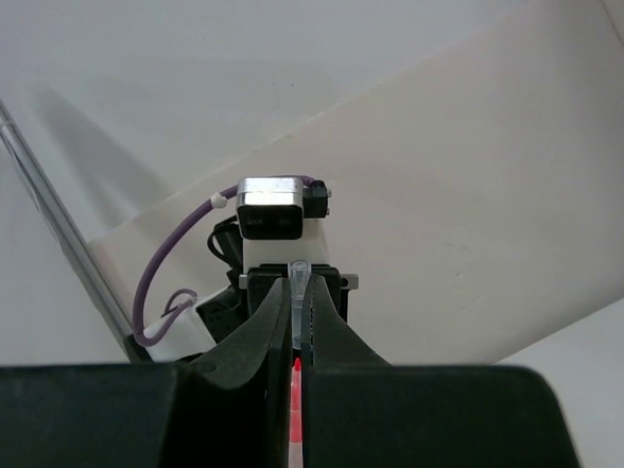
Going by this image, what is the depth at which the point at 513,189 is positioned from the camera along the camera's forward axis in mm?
764

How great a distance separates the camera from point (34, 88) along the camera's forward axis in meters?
0.80

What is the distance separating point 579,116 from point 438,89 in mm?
264

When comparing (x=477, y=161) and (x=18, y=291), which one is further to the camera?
(x=18, y=291)

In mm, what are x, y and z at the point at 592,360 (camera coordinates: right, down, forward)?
(434, 195, 636)

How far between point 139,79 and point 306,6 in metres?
0.34

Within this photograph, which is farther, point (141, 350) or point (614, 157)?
point (614, 157)

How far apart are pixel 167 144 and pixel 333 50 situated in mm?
361

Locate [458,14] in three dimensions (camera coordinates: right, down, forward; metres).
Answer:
(0.272, -0.406, 0.762)

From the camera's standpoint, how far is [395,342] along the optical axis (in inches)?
31.28

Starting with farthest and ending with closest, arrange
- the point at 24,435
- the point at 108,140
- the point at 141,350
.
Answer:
1. the point at 108,140
2. the point at 141,350
3. the point at 24,435

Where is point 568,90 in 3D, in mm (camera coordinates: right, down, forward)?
(466, -261, 746)

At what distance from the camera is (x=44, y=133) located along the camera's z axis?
31.64 inches

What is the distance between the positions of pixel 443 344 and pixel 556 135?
17.32 inches

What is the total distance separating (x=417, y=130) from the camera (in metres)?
0.76

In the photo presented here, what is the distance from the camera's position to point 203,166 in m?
0.80

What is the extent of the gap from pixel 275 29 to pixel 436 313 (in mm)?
612

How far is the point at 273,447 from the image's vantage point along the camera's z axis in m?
0.06

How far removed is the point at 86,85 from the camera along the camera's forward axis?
0.79 m

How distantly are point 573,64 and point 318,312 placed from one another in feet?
2.81

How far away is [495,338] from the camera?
0.79 m

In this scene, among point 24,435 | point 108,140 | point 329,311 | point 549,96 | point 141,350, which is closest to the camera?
point 24,435

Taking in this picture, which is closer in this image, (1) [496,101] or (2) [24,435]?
(2) [24,435]
